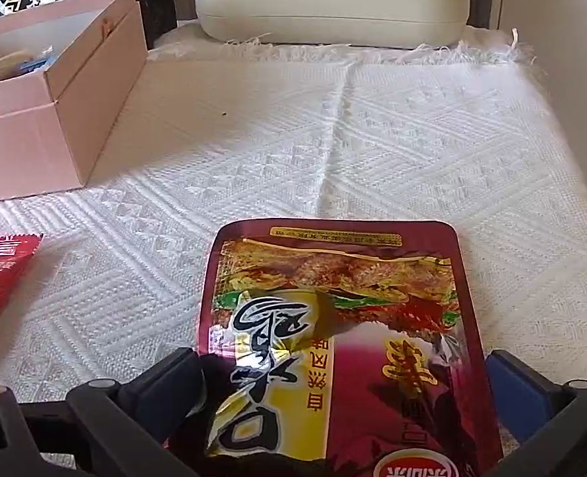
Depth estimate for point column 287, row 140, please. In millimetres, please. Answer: 269 mm
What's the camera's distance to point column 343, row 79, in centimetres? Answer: 32.9 cm
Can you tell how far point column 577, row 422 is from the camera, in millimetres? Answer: 72 mm
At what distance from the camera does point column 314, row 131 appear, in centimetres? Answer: 27.7 cm
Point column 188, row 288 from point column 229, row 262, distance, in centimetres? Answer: 3.2 cm
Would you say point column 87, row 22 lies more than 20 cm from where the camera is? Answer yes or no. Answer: Yes
